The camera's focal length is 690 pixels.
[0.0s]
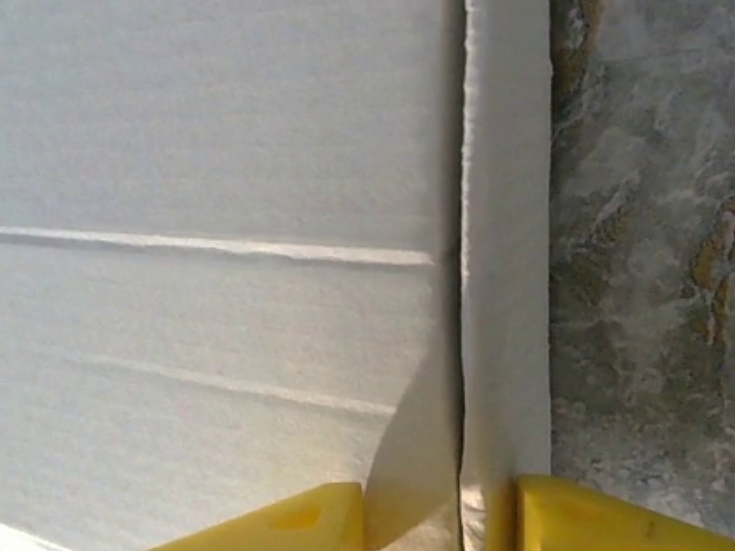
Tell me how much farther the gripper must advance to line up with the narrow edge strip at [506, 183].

2.4 cm

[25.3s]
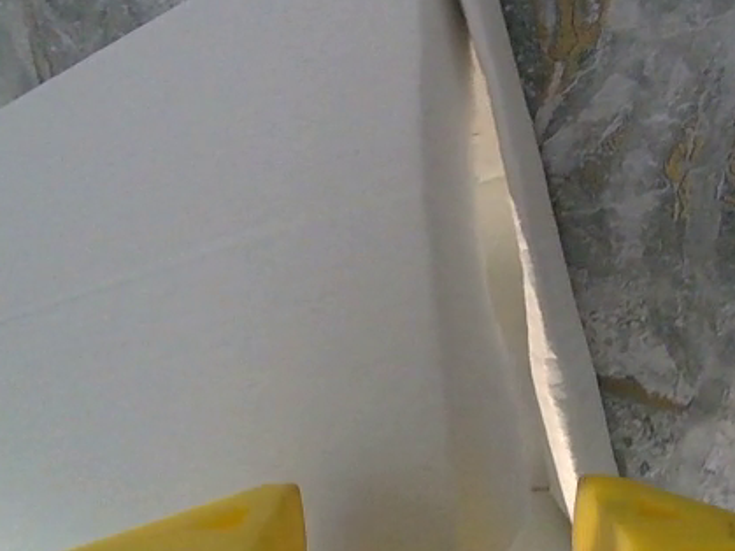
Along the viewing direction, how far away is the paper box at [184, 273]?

14.8 cm

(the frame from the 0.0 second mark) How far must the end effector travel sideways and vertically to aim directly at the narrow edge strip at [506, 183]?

right 1.0 cm; up 3.9 cm

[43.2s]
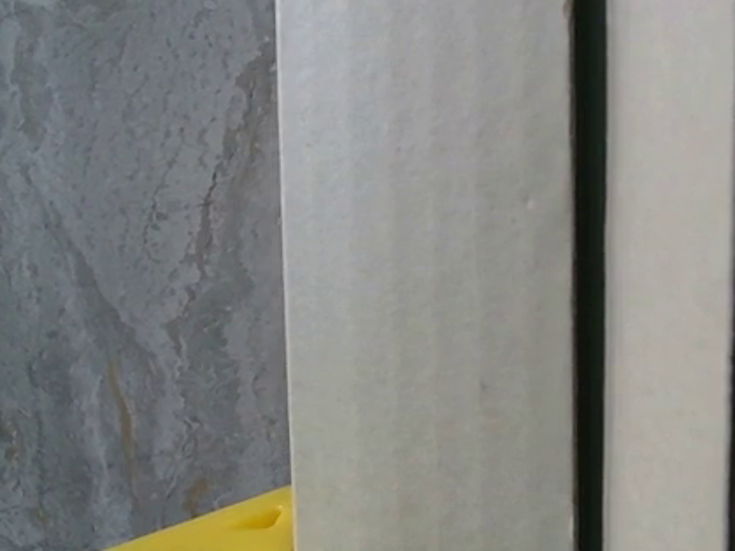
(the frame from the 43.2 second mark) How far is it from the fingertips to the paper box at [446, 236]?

4.9 cm

